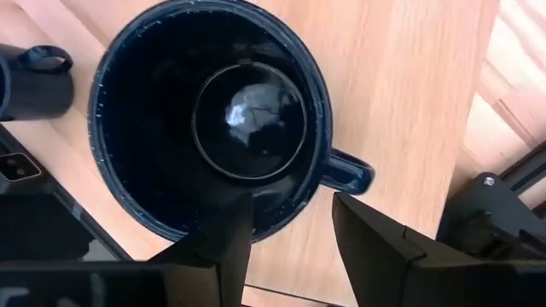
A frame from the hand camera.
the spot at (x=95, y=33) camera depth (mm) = 354
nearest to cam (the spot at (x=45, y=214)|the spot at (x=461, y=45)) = spot at (x=461, y=45)
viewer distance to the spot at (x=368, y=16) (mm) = 175
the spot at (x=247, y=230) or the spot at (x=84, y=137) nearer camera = spot at (x=247, y=230)
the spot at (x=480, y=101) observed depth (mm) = 298
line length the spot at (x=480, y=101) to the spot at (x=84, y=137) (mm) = 492
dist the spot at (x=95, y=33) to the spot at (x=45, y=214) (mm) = 271
